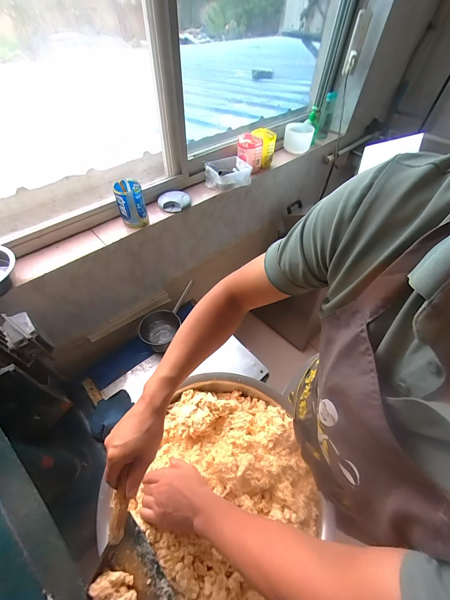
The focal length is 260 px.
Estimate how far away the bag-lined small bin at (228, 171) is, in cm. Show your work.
Edges: (205, 178), (251, 168)
Actual size ~ 19.5 cm
Size in pixels = sqrt((251 - 205)**2 + (178 - 168)**2) = 47 px
Distance from the camera = focal length * actual size / size in pixels = 260 * 19.5 / 47 = 107.9 cm
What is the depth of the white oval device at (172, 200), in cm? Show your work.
Edges: (157, 201), (191, 201)
Actual size ~ 12.7 cm
Size in pixels = 191 - 157 = 34 px
Distance from the camera = focal length * actual size / size in pixels = 260 * 12.7 / 34 = 97.1 cm
